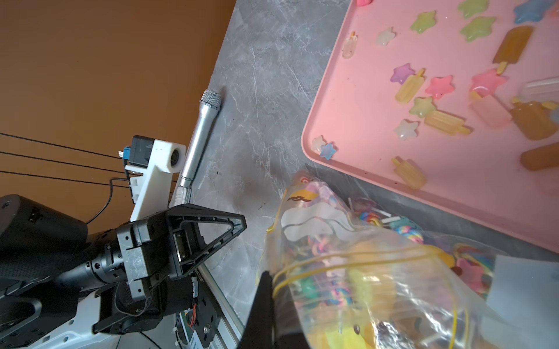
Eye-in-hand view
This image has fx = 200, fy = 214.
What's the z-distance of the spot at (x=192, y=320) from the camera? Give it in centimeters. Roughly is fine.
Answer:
37
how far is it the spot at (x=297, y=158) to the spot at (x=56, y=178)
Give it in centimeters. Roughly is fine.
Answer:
57
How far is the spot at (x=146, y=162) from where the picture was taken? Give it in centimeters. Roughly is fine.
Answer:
21
